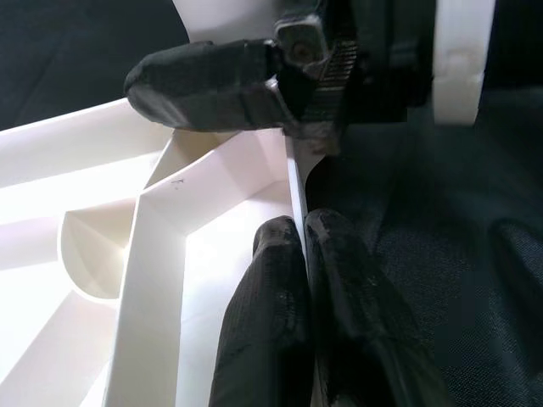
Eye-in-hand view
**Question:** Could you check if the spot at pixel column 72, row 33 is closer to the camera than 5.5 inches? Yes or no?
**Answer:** No.

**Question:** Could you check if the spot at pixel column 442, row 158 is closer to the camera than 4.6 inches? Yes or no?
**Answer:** No.

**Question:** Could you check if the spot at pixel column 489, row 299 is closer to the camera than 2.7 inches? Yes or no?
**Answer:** No.

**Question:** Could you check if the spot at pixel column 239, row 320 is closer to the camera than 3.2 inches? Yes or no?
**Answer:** Yes.

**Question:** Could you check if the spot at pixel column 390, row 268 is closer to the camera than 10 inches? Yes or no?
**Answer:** Yes.

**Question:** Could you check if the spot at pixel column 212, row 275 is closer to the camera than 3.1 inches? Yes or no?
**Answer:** No.

